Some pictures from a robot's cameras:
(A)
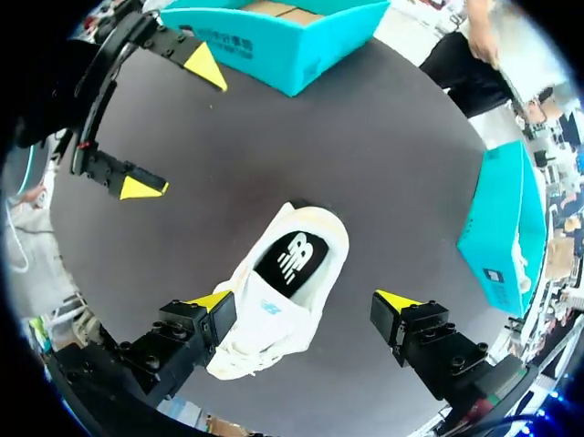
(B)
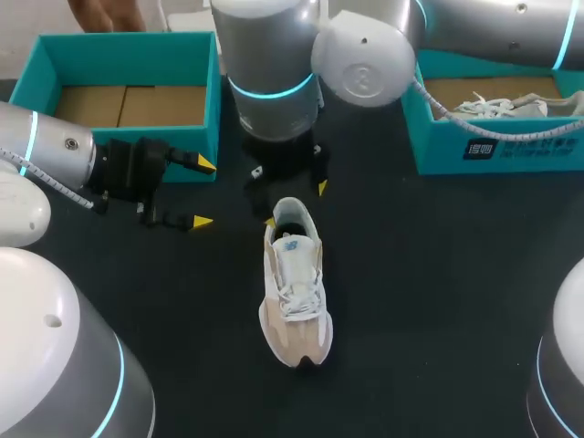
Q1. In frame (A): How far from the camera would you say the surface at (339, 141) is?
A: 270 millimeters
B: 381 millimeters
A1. A: 270 millimeters

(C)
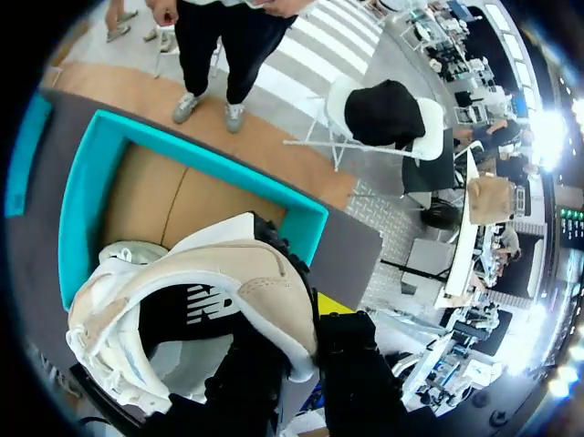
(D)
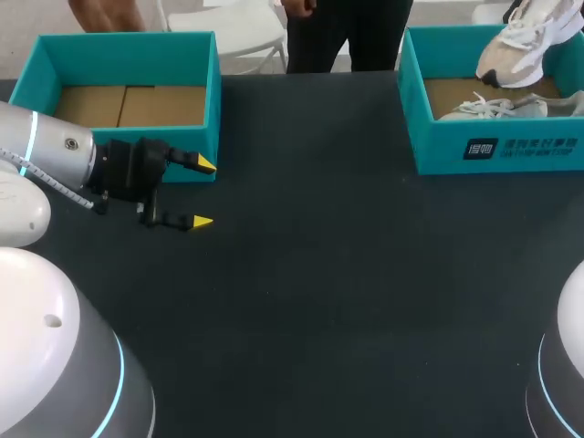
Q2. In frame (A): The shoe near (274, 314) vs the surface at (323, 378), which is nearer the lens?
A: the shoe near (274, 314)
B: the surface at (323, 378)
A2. A: the shoe near (274, 314)

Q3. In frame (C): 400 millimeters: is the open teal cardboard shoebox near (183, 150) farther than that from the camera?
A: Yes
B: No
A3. B: No

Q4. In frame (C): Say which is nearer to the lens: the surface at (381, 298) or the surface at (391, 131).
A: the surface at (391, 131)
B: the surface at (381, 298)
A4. A: the surface at (391, 131)

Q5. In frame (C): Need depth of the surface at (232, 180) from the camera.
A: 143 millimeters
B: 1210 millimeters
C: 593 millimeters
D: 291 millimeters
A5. D: 291 millimeters

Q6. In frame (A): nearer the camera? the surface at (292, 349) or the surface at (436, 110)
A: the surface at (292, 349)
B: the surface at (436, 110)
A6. A: the surface at (292, 349)

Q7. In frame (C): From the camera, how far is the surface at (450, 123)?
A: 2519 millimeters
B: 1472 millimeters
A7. A: 2519 millimeters

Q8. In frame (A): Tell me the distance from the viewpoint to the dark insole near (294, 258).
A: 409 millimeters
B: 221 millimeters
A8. B: 221 millimeters

